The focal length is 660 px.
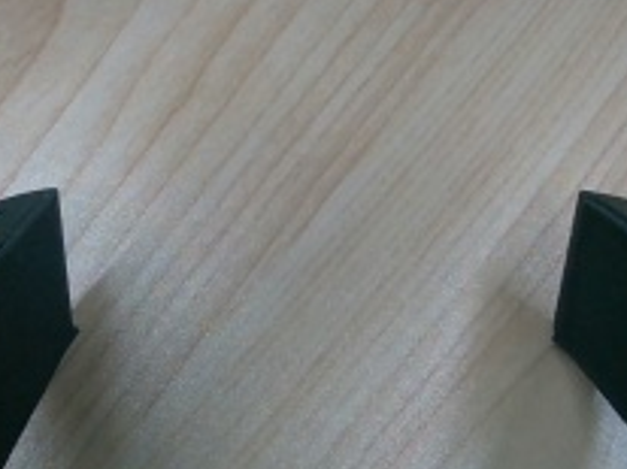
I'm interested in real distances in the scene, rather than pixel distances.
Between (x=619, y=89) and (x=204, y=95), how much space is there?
78 millimetres

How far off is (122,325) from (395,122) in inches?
2.37

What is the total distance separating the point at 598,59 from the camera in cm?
13.1

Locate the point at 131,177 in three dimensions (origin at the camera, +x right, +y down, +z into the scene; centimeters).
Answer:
(-3.2, -1.0, 11.3)

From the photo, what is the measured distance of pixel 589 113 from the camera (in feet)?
0.41

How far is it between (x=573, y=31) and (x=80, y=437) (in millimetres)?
118

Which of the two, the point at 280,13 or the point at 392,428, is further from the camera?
the point at 280,13

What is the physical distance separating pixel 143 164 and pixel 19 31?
4.1cm

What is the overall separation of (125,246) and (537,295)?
6.7 cm

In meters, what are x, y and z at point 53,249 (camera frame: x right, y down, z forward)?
(-0.033, 0.002, 0.080)

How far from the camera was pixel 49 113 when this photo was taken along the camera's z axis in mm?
117

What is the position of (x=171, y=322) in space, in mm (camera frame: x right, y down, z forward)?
(-23, 14, 102)

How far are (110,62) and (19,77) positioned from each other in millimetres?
17

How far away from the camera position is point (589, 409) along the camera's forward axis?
101 mm

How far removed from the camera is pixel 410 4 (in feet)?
0.44

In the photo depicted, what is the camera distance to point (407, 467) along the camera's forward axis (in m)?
0.10

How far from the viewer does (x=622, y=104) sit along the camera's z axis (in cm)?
12.7

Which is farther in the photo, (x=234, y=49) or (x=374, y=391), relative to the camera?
(x=234, y=49)

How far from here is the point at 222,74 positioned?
124mm

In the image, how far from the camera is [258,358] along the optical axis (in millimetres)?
101
